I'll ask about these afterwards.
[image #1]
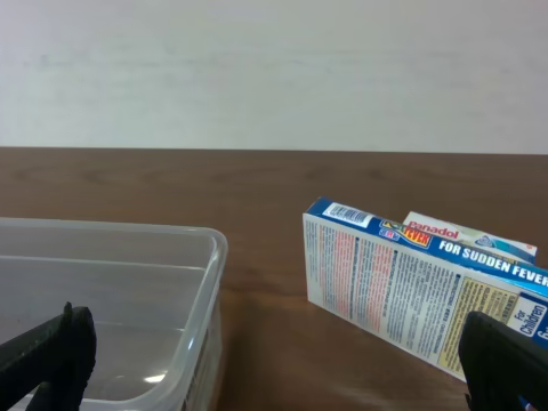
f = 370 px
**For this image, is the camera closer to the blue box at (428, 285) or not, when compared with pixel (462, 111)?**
yes

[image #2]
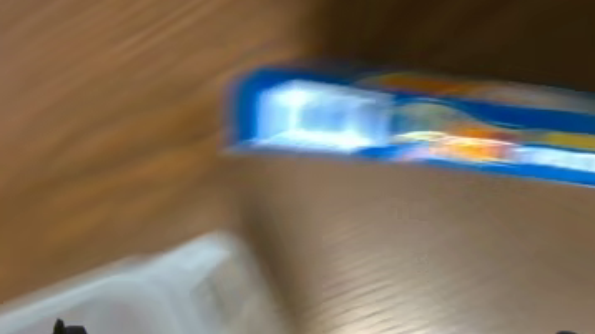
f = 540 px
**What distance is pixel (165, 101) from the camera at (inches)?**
roughly 11.8 inches

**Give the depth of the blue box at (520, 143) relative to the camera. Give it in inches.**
roughly 6.2 inches

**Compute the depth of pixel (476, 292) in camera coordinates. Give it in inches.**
roughly 10.6 inches

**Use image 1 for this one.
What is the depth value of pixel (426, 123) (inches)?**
roughly 22.3 inches

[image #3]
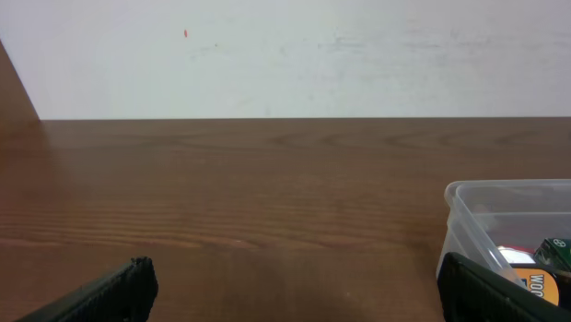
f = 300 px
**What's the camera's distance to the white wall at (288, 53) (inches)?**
roughly 22.5 inches

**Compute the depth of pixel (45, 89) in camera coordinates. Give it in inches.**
roughly 25.7 inches

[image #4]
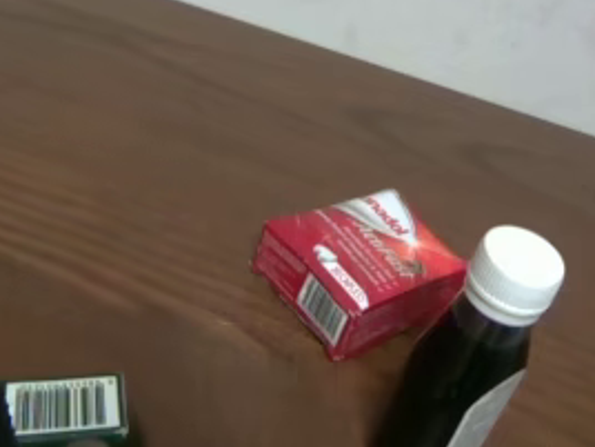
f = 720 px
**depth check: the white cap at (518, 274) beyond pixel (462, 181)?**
no

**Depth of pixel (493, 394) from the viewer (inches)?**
roughly 10.5 inches

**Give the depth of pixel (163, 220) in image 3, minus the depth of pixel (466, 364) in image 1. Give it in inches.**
11.0 inches

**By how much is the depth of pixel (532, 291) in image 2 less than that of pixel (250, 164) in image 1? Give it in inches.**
12.5 inches

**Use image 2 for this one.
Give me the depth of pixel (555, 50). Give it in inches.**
roughly 9.8 inches

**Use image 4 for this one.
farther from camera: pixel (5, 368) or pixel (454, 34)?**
pixel (454, 34)

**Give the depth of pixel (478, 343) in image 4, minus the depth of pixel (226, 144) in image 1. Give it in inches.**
-14.5 inches

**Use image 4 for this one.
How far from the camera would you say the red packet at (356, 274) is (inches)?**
roughly 13.1 inches

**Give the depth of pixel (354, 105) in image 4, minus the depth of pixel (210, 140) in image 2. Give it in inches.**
10.2 inches

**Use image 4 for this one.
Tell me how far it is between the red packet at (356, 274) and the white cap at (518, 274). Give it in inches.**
roughly 4.1 inches

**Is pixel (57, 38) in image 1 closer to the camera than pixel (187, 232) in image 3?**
no

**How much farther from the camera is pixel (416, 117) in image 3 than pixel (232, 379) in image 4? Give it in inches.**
11.7 inches

